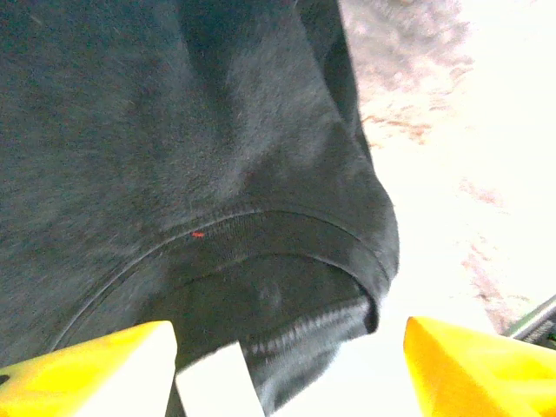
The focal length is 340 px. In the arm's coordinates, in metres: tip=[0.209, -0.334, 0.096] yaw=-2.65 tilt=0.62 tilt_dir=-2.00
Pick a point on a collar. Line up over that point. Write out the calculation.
Collar: pixel (261, 234)
Going straight down, the gripper lands at: (218, 281)
Offset right in the picture ≈ 0.019 m
Offset up in the picture ≈ 0.019 m
Picture right, in the arm's axes = (cos(yaw), sin(yaw)) = (cos(-2.65), sin(-2.65)) = (-0.882, -0.472)
Picture up, in the arm's axes = (-sin(yaw), cos(yaw)) = (0.472, -0.882)
Move = offset right * picture right + offset up * picture up = 0.019 * (-0.882, -0.472) + 0.019 * (0.472, -0.882) = (-0.008, -0.026) m
Target = tip + move = (0.209, -0.334) + (-0.008, -0.026) = (0.201, -0.360) m
Distance to move = sqrt((-0.008)^2 + (-0.026)^2) = 0.027 m
Lined up already (within 0.02 m)? 0.027 >= 0.02, so no
